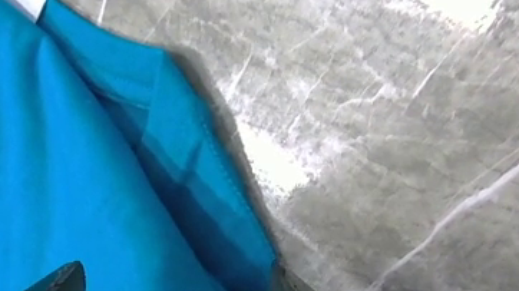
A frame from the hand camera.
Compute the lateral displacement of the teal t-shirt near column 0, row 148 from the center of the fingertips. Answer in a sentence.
Measured sideways from the fingers, the position of the teal t-shirt near column 0, row 148 is 75 mm to the left.
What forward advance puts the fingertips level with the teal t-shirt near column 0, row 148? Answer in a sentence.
Along where the gripper points, the separation between its tips and the teal t-shirt near column 0, row 148 is 85 mm.
